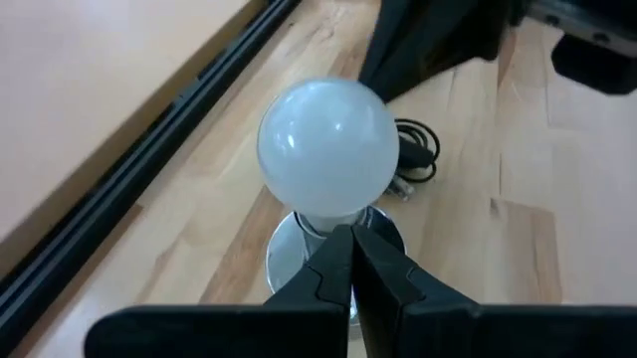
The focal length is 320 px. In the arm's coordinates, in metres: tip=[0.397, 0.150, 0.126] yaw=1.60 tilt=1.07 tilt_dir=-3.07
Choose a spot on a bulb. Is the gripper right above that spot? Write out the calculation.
Bulb: pixel (328, 149)
Going straight down, the gripper lands at: (352, 340)
Offset right in the picture: about -0.006 m
Offset up in the picture: about 0.026 m
Picture right, in the arm's axes = (cos(yaw), sin(yaw)) = (cos(1.60), sin(1.60)) = (-0.029, 1.000)
Picture up, in the arm's axes = (-sin(yaw), cos(yaw)) = (-1.000, -0.029)
Move = offset right * picture right + offset up * picture up = -0.006 * (-0.029, 1.000) + 0.026 * (-1.000, -0.029) = (-0.026, -0.007) m
New position = tip + move = (0.397, 0.150) + (-0.026, -0.007) = (0.371, 0.143) m
Length of the move = sqrt((-0.026)^2 + (-0.007)^2) = 0.027 m
Lined up (within 0.02 m)? 0.027 >= 0.02, so no
